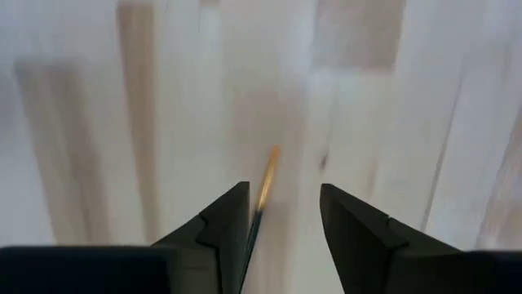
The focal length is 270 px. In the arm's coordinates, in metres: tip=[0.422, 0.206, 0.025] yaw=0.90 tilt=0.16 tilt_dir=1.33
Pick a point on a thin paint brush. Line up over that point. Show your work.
Thin paint brush: pixel (274, 156)
Spot straight below the gripper: (271, 164)
Error right in the image ≈ 0.001 m
Error up in the image ≈ 0.005 m
Image right, in the arm's axes = (cos(yaw), sin(yaw)) = (cos(0.90), sin(0.90)) = (0.622, 0.783)
Image up, in the arm's axes = (-sin(yaw), cos(yaw)) = (-0.783, 0.622)
Move = error right × image right + error up × image up = 0.001 × (0.622, 0.783) + 0.005 × (-0.783, 0.622) = (-0.003, 0.004) m
New position = tip + move = (0.422, 0.206) + (-0.003, 0.004) = (0.419, 0.210) m
Length of the move = √((-0.003)² + 0.004²) = 0.005 m
Lined up before moving (within 0.02 m)? 0.005 < 0.02, so yes
